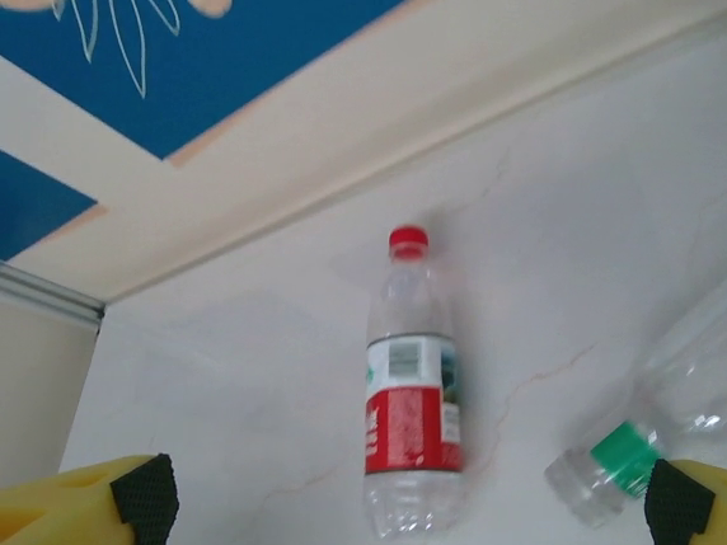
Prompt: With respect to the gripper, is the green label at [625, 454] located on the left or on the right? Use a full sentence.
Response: In the photo, the green label at [625, 454] is found to the right of the gripper.

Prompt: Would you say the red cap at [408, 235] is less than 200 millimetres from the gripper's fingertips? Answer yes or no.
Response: No

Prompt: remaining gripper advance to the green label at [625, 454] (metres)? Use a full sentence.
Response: Measured along the approach axis, the fingertips are short of the green label at [625, 454] by 0.12 metres.

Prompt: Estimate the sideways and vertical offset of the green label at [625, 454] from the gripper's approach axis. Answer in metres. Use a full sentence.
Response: It's 0.11 metres to the right and 0.11 metres down in the gripper's frame.

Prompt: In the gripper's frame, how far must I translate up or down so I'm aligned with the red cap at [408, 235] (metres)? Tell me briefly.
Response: Move the gripper 0.06 metres down.

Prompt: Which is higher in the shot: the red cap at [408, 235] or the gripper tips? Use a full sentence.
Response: The red cap at [408, 235] is higher in the shot.

